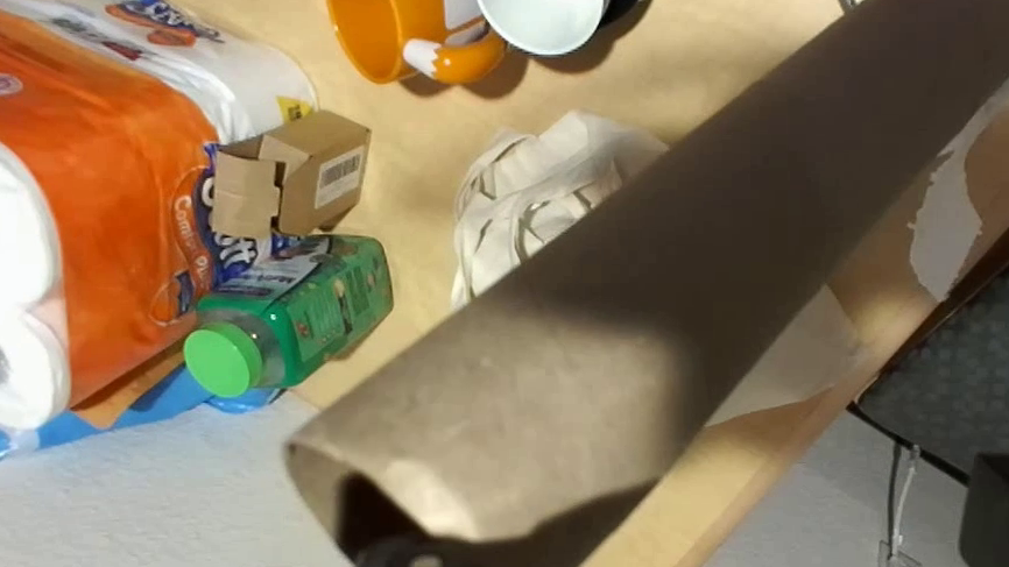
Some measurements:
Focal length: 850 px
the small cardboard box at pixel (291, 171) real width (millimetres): 95
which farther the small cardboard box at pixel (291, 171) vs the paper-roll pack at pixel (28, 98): small cardboard box
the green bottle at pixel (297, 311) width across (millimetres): 101
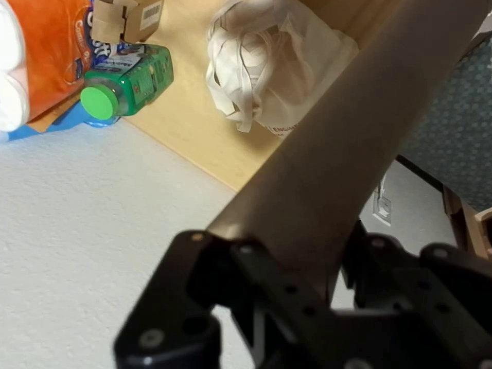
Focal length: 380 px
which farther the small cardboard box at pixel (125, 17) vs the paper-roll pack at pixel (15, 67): small cardboard box
